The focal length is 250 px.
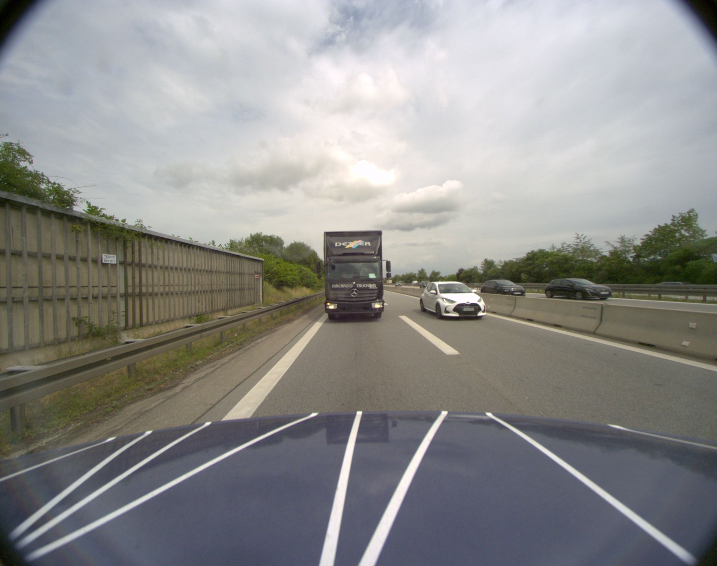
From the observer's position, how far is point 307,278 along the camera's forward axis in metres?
42.7

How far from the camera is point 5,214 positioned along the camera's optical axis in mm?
3977

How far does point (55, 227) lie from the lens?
4.66 m

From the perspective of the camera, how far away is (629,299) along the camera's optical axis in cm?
1676

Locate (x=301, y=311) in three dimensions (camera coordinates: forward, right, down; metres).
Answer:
(14.44, -3.34, 1.46)

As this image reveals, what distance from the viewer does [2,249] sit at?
392 centimetres

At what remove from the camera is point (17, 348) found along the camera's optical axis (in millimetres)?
4111

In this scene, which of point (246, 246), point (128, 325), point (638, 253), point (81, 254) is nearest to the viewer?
point (81, 254)

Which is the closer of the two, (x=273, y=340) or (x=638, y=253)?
(x=273, y=340)

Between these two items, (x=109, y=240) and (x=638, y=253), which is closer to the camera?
(x=109, y=240)

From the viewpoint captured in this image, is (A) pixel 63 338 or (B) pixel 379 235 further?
(B) pixel 379 235

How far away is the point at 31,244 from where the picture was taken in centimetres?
425

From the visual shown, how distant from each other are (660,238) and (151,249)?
61634mm

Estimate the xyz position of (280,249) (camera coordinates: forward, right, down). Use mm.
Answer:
(36937, -11587, -5374)

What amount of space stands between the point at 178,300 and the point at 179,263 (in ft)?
3.75

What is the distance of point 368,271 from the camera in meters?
10.7

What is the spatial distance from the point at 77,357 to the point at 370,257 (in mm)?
8198

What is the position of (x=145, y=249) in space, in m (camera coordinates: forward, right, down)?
(6.66, -5.66, -0.97)

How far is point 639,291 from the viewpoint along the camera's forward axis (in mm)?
16236

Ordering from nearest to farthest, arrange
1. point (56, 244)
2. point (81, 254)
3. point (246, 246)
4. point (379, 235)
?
point (56, 244) < point (81, 254) < point (379, 235) < point (246, 246)

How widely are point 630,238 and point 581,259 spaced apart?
822 centimetres

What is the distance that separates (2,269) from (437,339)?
8.52 m

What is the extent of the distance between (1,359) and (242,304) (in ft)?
27.5
